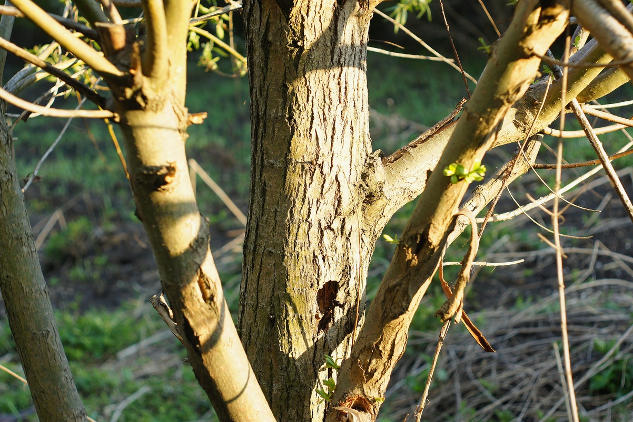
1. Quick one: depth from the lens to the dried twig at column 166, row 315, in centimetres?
90.9 cm
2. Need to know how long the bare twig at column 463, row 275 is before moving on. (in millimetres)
131 mm
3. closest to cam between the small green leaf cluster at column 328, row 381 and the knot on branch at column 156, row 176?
the knot on branch
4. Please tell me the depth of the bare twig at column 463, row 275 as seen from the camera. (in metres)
0.785 m
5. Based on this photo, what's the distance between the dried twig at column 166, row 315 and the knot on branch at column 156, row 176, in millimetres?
290 mm
